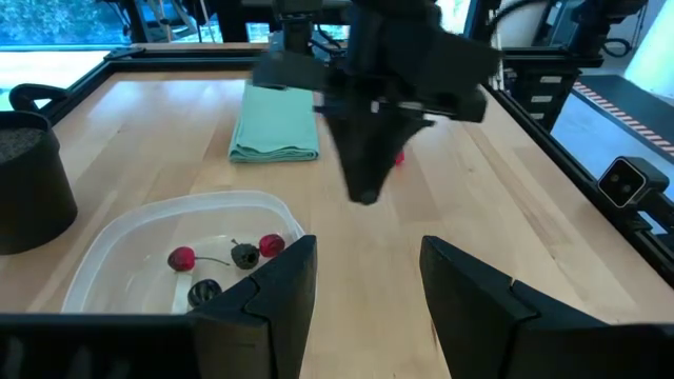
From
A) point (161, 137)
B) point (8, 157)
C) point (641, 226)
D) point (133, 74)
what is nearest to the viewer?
point (8, 157)

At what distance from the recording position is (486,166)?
446mm

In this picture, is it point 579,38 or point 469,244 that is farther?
point 579,38

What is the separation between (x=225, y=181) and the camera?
1.343 feet

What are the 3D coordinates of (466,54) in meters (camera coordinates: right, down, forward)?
(0.075, -0.083, 0.201)

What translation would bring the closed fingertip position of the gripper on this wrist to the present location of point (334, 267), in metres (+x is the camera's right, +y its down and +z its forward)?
(-0.015, 0.050, 0.206)

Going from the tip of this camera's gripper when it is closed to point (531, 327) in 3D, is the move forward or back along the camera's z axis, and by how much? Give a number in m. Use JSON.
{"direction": "back", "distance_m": 0.054}

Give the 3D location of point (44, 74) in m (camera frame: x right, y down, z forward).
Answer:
(-2.165, -0.877, 2.475)

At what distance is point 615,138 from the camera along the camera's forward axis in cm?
217.0

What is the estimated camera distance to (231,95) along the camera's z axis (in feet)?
1.934

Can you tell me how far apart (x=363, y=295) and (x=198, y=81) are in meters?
0.533

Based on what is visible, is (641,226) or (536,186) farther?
(536,186)

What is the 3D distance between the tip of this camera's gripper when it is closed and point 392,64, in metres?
0.163

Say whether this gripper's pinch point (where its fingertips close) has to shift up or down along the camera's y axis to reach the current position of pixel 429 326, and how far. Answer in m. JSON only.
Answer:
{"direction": "down", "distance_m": 0.088}

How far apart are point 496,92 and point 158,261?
0.601 m

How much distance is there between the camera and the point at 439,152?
47.0cm

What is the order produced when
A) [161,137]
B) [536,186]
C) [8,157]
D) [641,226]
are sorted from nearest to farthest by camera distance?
[8,157] < [641,226] < [536,186] < [161,137]

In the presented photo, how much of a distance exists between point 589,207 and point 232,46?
71.4 cm

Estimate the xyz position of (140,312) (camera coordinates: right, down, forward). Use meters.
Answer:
(-0.161, 0.096, 0.274)

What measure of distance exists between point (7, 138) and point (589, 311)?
0.545 meters

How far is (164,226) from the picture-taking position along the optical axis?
0.313 meters

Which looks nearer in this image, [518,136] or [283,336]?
[283,336]

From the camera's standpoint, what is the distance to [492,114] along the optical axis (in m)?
0.565

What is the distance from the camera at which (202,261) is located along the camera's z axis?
316 millimetres

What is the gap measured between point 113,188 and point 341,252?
278 mm

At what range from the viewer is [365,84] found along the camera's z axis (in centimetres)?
23.4

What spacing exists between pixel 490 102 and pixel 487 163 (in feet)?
0.656
